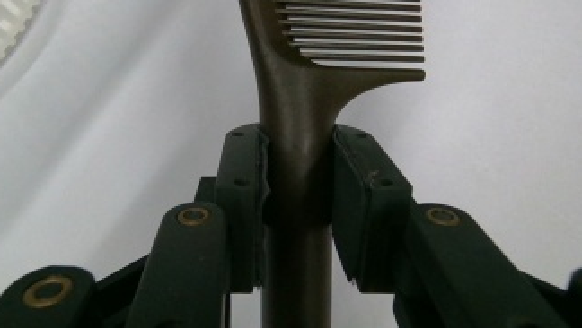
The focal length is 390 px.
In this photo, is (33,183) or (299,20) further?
(33,183)

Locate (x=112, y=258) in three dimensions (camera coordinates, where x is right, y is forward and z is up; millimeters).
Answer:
(-68, 145, -36)

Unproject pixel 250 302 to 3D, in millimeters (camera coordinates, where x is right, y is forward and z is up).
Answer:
(-16, 149, -53)

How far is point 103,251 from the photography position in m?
0.145

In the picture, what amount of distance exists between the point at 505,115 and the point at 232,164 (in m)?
0.134

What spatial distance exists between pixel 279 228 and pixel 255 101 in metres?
0.077

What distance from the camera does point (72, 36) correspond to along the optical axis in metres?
0.153

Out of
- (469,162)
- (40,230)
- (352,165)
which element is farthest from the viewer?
(469,162)

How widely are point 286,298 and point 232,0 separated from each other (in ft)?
0.409

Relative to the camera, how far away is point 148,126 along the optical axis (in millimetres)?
152

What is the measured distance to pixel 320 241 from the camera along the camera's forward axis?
0.097m

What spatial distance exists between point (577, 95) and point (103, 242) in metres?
0.205

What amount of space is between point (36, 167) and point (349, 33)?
129 millimetres

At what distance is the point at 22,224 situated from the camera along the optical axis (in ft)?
0.470

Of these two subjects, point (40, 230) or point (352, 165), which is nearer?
point (352, 165)

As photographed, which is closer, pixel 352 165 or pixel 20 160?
pixel 352 165

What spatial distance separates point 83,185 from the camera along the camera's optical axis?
0.147 meters

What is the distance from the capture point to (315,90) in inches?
3.55

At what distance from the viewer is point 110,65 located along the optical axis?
6.05 inches

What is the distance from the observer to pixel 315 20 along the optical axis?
3.53 inches

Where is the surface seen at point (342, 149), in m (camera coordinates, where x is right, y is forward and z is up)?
(0.012, 0.094, 0.003)

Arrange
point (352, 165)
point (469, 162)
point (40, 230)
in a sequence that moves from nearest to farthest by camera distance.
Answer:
point (352, 165)
point (40, 230)
point (469, 162)

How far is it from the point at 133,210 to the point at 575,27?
20.4 cm
